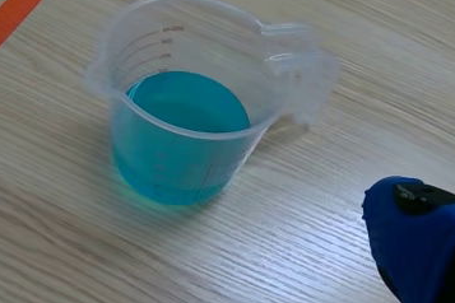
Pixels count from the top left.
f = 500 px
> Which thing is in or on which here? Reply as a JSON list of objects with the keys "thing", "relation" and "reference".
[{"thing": "blue liquid", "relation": "in", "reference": "measuring cup"}, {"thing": "measuring cup", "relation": "on", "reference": "wood-grain surface"}]
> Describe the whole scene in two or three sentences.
A translucent measuring cup with red markings, partly filled with bright blue liquid, sits on a light wood-grain surface. A dark blue and black object, probably part of the gripper, comes in from the lower right edge. A strip of orange-red shows in the top left corner.
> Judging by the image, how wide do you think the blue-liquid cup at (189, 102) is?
11 cm
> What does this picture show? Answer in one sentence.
A clear plastic measuring cup holding blue liquid stands on a wood-grain surface, with a dark blue gripper tip at the lower right.
